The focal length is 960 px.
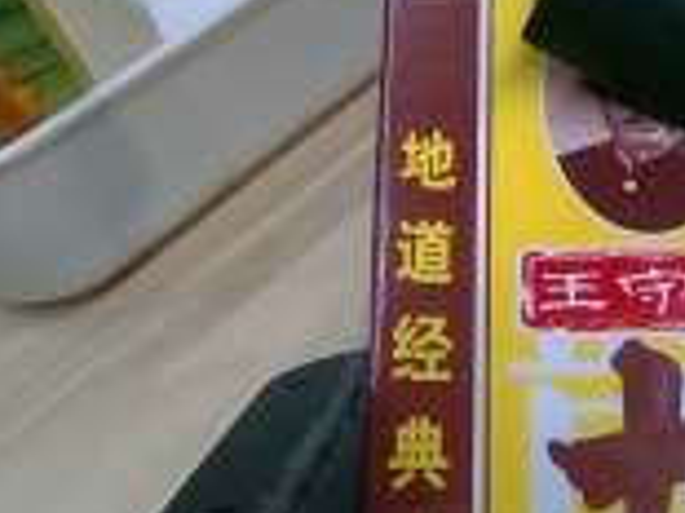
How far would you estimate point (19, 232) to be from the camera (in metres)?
0.219

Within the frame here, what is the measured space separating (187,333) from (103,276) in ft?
0.079

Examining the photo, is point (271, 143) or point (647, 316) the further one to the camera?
point (271, 143)

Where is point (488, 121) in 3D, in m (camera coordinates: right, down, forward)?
(0.014, -0.013, 0.095)

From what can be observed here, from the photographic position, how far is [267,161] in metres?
0.266

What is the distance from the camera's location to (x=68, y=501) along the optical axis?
0.212m

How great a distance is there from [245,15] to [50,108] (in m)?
0.046

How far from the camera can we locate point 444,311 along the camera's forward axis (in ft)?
0.285

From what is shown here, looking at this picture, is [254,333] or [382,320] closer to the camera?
[382,320]

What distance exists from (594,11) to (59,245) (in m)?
0.162

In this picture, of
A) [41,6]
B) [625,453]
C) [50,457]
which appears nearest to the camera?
[625,453]

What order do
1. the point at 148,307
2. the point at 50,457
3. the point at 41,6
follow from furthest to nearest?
the point at 148,307
the point at 50,457
the point at 41,6

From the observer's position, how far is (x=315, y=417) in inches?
3.12

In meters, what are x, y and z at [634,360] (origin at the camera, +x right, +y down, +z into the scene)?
(0.026, 0.009, 0.082)

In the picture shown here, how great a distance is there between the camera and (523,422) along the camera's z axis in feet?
0.266

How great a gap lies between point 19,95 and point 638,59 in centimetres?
14.6

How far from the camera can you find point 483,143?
94 mm

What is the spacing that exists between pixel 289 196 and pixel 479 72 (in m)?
0.161

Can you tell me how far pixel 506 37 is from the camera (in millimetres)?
99

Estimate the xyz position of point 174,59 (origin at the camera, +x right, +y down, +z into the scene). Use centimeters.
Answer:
(-3.3, -4.0, 21.8)

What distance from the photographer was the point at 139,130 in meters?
0.223

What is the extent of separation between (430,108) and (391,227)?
0.013m

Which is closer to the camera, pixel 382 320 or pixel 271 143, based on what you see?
pixel 382 320
